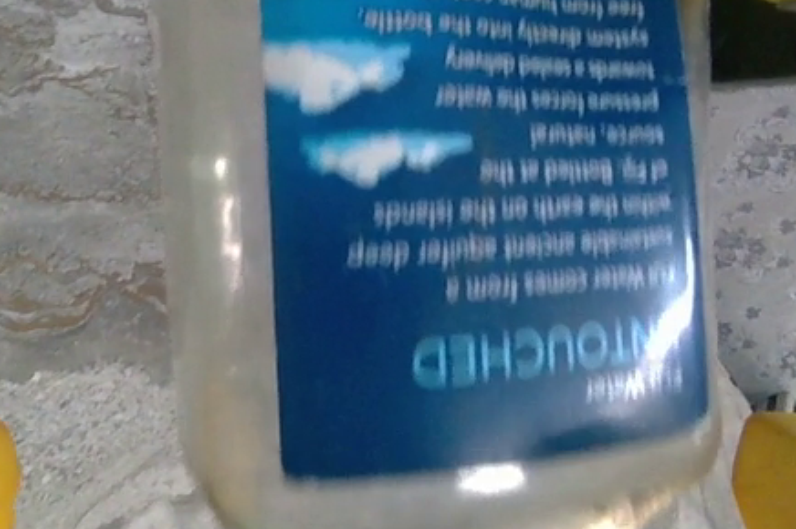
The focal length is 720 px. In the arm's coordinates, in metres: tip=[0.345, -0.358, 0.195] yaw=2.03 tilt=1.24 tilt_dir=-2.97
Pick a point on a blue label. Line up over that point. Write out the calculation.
Blue label: at (462, 152)
Going straight down, the gripper lands at: (371, 458)
Error right in the picture ≈ -0.027 m (measured in the arm's xy plane; from this camera angle, the point appears right of the landing spot)
Error up in the picture ≈ 0.007 m
Picture right, in the arm's axes = (cos(yaw), sin(yaw)) = (cos(2.03), sin(2.03)) = (-0.443, 0.896)
Picture up, in the arm's axes = (-sin(yaw), cos(yaw)) = (-0.896, -0.443)
Move = error right × picture right + error up × picture up = -0.027 × (-0.443, 0.896) + 0.007 × (-0.896, -0.443) = (0.006, -0.027) m
New position = tip + move = (0.345, -0.358) + (0.006, -0.027) = (0.351, -0.385) m
Distance to move = √(0.006² + (-0.027)²) = 0.028 m
Lined up already (within 0.02 m)? 0.028 ≥ 0.02, so no
